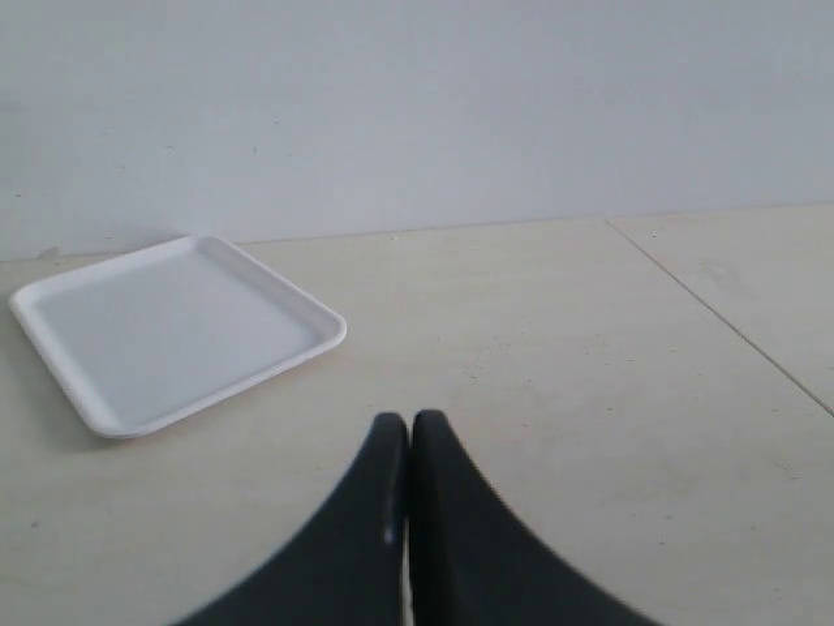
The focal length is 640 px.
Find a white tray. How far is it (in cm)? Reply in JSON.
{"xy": [154, 333], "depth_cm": 52.0}
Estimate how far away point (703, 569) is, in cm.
33.2
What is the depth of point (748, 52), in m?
0.674
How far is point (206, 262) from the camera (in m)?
0.633
